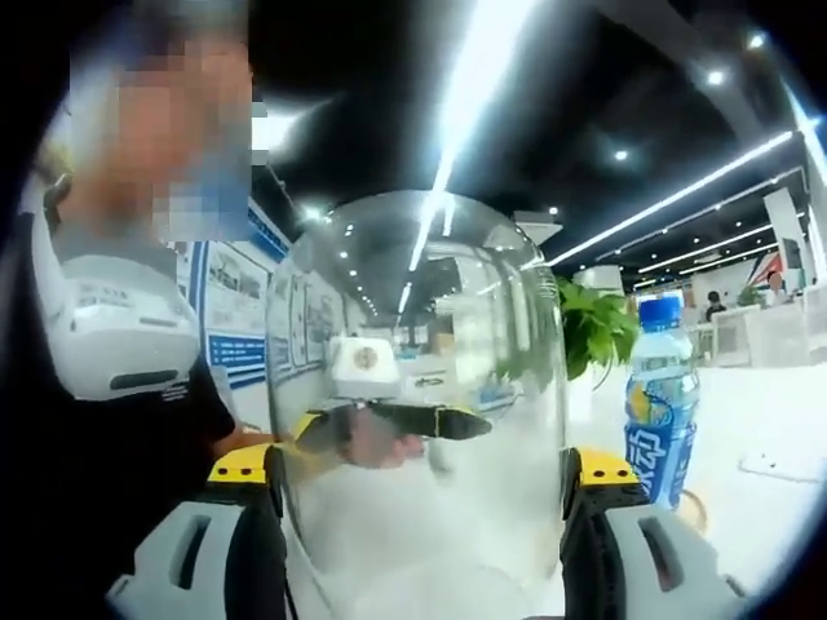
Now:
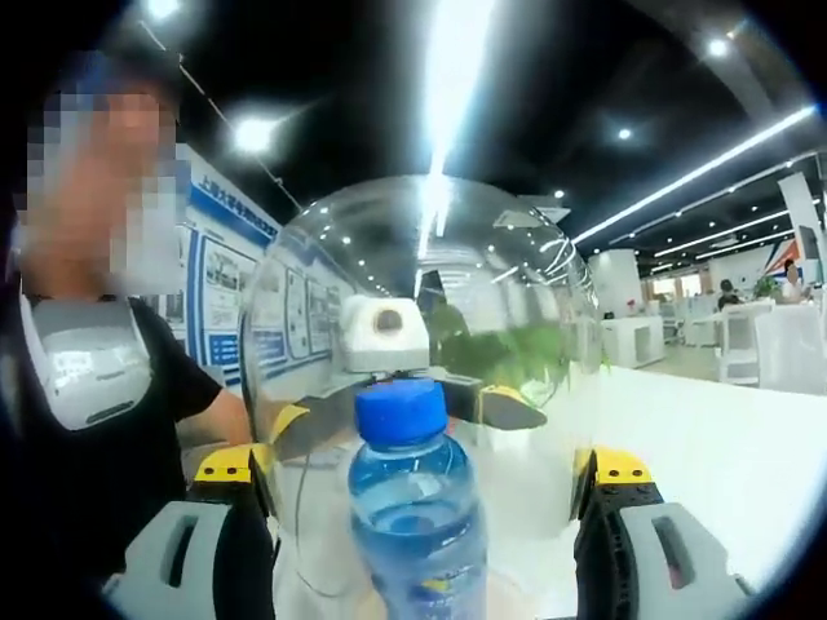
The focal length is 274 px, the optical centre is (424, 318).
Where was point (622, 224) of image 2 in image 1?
[609, 240]
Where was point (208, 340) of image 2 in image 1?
[208, 340]
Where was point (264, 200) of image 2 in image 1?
[265, 203]
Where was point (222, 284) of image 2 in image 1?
[224, 284]
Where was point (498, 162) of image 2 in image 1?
[499, 176]
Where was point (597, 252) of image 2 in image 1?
[583, 268]
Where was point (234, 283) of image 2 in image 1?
[235, 284]
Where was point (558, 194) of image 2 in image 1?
[553, 210]
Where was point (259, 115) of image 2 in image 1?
[277, 110]
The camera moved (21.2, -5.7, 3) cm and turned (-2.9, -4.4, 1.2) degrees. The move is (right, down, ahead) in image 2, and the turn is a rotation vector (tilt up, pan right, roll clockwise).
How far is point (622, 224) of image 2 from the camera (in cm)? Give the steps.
In image 1: (609, 240)
Lens distortion: too large to triangulate
Estimated depth ≈ 363.5 cm
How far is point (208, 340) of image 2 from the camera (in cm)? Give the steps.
In image 1: (208, 340)
Lens distortion: too large to triangulate
Estimated depth ≈ 159.5 cm
